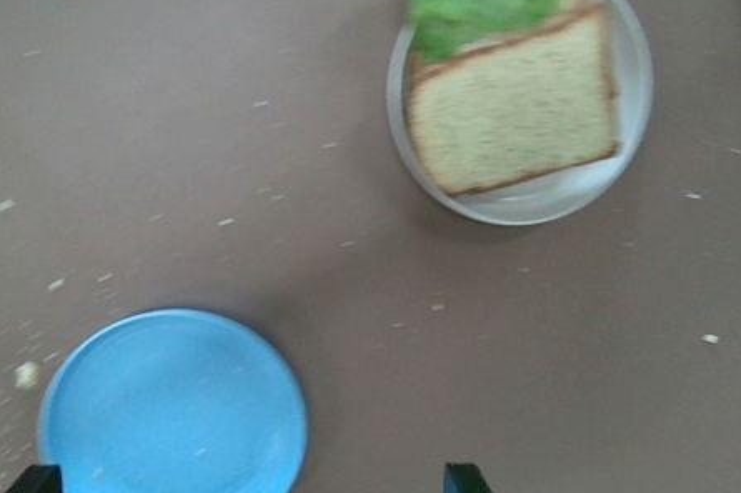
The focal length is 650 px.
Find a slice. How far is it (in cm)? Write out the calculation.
Location: (518, 109)
Opposite edges: (410, 130), (609, 75)
Size in pixels = √((609 - 410)² + (130 - 75)²) = 206 px
Physical size ≈ 14.4 cm
Distance = focal length · physical size / size in pixels = 650 · 14.4 / 206 = 45.4 cm
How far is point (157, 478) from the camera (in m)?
0.513
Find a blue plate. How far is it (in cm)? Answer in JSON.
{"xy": [175, 417], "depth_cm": 50.6}
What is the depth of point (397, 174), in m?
0.502
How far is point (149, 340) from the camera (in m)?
0.491
